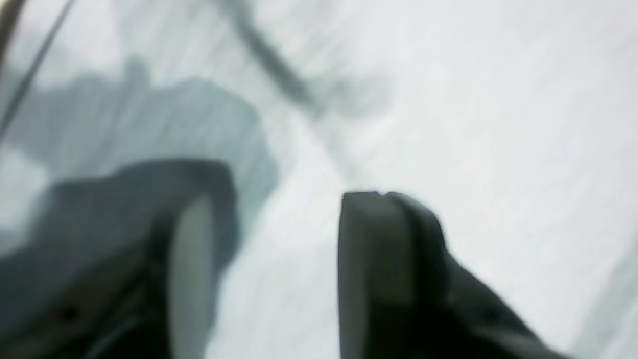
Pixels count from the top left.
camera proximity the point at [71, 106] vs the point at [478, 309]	The point at [478, 309]
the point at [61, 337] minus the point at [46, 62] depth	-1.4 in
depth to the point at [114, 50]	4.8 in
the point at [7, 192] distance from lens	4.3 in
